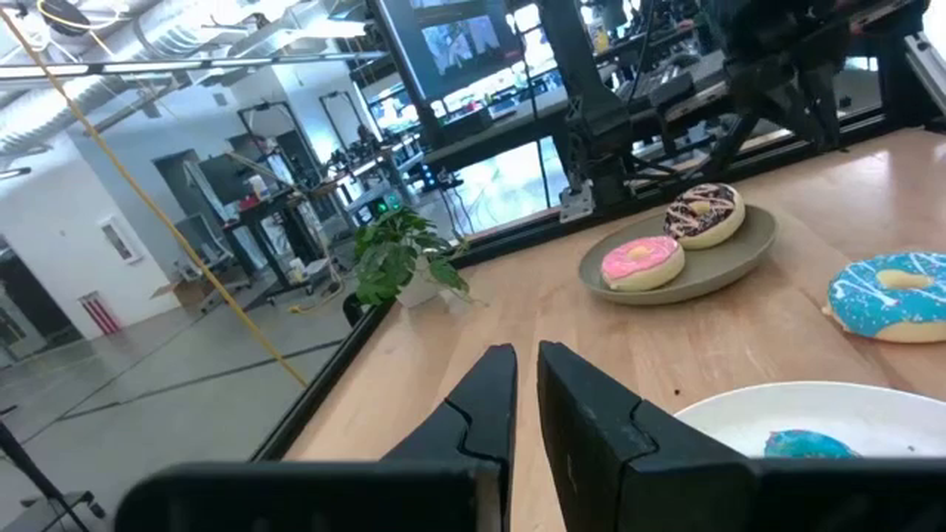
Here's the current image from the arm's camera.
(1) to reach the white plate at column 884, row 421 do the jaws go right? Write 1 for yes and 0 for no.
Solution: 1
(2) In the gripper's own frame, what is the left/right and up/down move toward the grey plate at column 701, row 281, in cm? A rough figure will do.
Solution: right: 18 / down: 9
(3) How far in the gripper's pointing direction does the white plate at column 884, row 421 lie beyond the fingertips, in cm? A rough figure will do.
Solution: 11
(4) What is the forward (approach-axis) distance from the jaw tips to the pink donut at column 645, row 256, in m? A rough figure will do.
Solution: 0.35
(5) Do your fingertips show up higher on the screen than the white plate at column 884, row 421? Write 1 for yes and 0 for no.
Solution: 1
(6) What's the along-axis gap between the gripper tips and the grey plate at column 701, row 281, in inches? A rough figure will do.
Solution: 11
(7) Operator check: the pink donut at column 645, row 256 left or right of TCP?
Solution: right
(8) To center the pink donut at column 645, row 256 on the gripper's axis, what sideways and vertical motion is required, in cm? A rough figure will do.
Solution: right: 15 / down: 9
